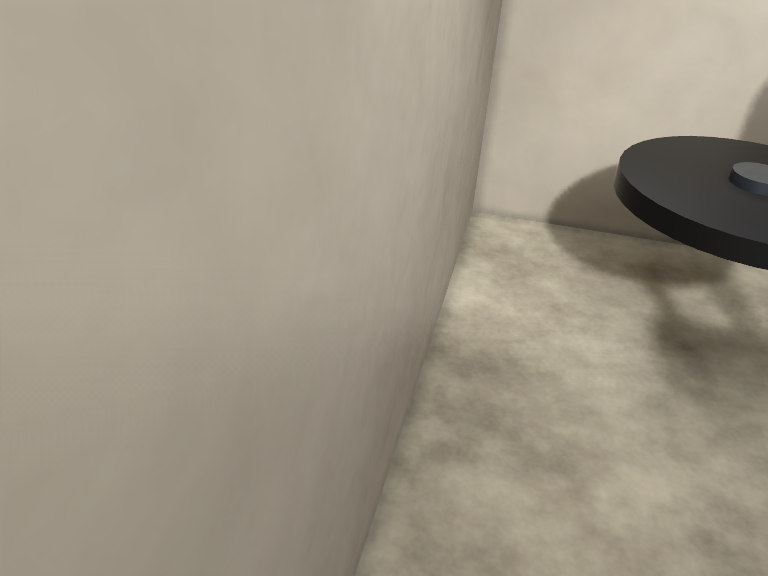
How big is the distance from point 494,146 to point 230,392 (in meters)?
1.955

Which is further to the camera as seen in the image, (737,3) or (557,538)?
(737,3)

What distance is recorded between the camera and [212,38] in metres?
0.304

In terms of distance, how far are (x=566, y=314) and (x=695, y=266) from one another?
620 millimetres

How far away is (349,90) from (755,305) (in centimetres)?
185.0

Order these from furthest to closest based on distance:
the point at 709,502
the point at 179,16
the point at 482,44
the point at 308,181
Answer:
the point at 482,44 > the point at 709,502 > the point at 308,181 > the point at 179,16

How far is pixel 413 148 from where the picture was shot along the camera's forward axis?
0.896m

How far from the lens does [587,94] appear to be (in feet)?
6.604

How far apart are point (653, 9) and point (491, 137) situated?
2.097 ft

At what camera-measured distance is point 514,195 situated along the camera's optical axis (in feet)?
7.480

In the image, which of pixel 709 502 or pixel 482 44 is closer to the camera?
pixel 709 502

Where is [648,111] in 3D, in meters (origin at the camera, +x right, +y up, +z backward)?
(0.891, 0.595, -1.992)

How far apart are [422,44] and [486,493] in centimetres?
92.0

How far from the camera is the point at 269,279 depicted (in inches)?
17.26

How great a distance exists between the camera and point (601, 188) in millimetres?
2176

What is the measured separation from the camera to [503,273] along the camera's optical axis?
1.997 metres

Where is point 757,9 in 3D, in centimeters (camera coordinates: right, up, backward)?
(111.2, 82.9, -176.0)

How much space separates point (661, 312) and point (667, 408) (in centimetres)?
43.8

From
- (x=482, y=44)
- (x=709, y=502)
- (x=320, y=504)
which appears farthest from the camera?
(x=482, y=44)

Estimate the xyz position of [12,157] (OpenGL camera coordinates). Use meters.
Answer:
(-0.125, 0.044, -0.199)

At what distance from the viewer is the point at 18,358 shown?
0.218 meters

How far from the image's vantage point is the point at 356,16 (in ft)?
1.711

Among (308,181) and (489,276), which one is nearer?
(308,181)
